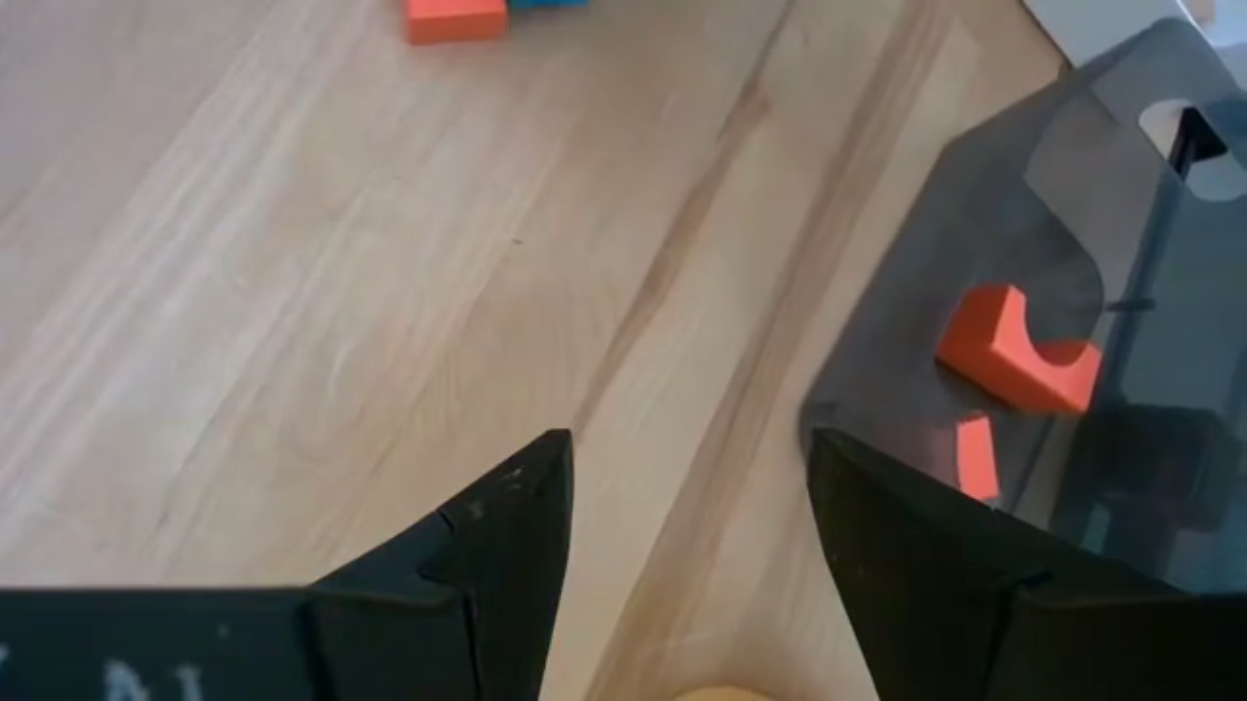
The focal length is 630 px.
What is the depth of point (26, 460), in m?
0.15
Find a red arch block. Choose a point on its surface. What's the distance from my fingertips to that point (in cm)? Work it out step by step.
Where the fingertips would meet: pixel (687, 466), depth ≈ 11.0 cm
Red arch block: pixel (1041, 376), depth ≈ 24.1 cm
Ahead = object depth - fingertip depth = 24.1 - 11.0 = 13.1 cm
Right of the fingertips ≈ 14.9 cm
Down from the fingertips ≈ -1.1 cm
Total distance = √(ahead² + right² + down²) = √(13.1² + 14.9² + (-1.1)²) = 19.9 cm
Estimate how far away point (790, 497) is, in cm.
23.3
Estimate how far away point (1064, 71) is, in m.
0.30
